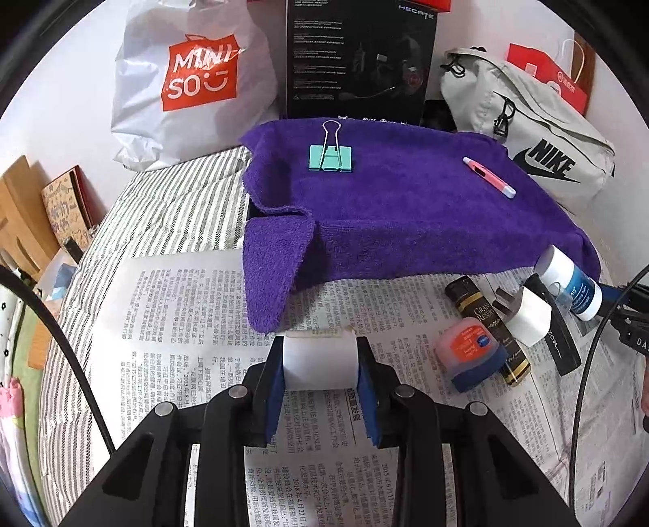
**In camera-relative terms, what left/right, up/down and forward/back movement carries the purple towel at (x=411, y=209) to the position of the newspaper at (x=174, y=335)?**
0.160 meters left, 0.092 meters down, 0.071 meters back

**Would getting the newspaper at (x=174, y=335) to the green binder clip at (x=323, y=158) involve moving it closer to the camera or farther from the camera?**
Farther

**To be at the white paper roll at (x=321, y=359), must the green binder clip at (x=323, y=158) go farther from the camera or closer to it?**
Closer

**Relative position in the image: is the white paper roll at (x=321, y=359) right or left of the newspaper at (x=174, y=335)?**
Right

